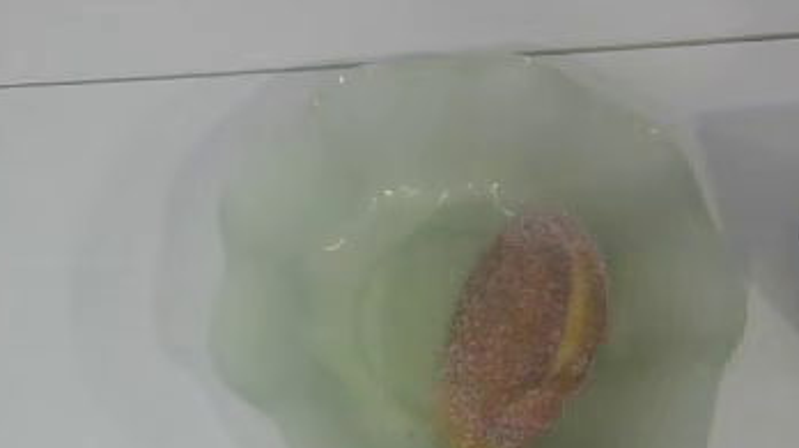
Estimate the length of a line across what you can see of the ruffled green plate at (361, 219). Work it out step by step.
Real span ≈ 21.2 cm
Edge pixels: (222, 238), (728, 355)
Span in pixels = √((728 − 222)² + (355 − 238)²) = 519 px
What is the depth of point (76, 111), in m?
0.544
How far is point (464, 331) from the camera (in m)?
0.453
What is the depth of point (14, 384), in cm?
50.2
